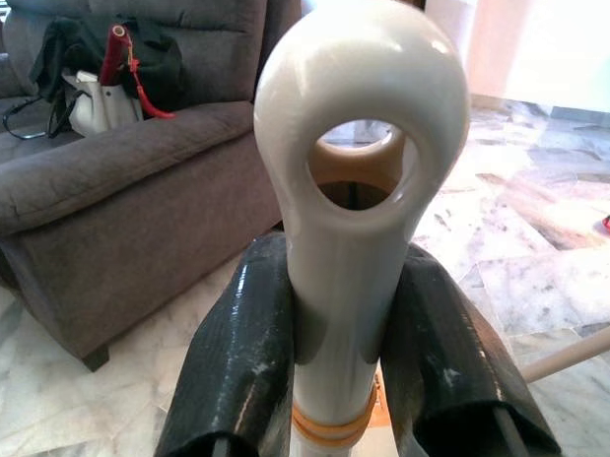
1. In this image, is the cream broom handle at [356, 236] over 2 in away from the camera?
Yes
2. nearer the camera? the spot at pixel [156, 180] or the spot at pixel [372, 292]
The spot at pixel [372, 292]
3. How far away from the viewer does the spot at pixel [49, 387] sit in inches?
38.4 in
